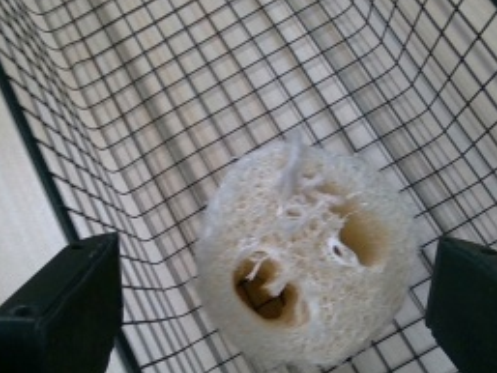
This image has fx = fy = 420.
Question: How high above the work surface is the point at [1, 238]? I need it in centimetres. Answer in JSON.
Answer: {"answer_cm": 0.0}

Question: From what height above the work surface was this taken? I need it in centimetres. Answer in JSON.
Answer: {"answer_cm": 19.5}

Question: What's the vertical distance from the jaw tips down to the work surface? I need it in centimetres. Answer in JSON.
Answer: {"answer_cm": 8.2}

